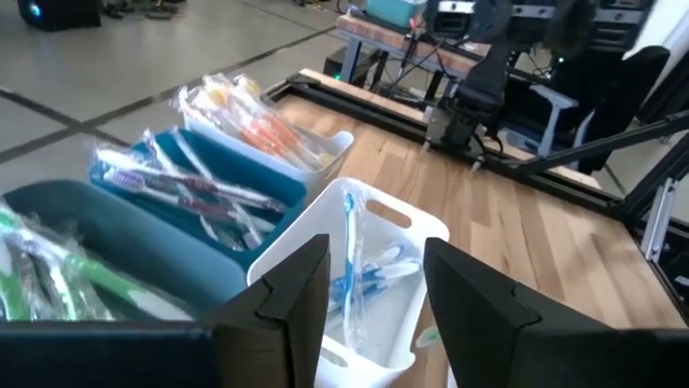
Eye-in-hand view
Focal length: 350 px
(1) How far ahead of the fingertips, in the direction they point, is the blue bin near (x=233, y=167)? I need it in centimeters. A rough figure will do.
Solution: 30 centimeters.
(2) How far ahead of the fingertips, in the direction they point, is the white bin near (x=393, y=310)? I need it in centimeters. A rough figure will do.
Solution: 20 centimeters.
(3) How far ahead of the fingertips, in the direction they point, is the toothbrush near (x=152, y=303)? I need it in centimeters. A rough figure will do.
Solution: 13 centimeters.
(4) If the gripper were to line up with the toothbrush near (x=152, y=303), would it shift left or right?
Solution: Left.
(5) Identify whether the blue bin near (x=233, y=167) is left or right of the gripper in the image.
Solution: Left.
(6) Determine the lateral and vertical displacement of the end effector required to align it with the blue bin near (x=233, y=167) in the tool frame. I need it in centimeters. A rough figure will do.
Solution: Left 15 centimeters; down 5 centimeters.
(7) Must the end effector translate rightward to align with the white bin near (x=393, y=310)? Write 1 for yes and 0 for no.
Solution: 1
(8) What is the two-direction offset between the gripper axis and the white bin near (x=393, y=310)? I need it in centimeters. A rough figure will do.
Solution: Right 4 centimeters; down 17 centimeters.
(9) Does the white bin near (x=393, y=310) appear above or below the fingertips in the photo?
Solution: Below.
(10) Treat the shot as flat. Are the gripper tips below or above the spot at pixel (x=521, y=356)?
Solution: Above.
